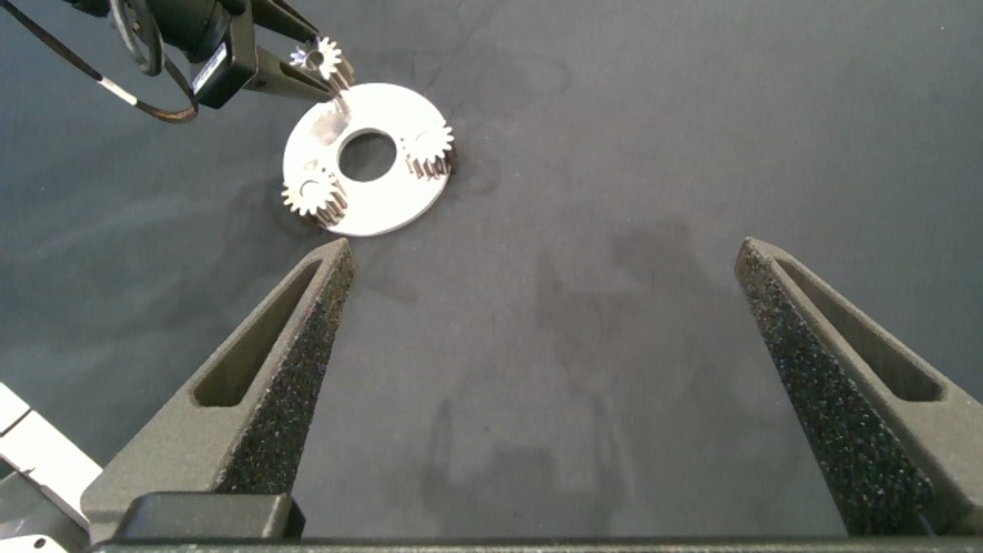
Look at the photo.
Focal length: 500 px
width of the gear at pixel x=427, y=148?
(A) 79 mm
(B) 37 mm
(B)
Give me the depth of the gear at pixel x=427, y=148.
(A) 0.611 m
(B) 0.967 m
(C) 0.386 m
(C)
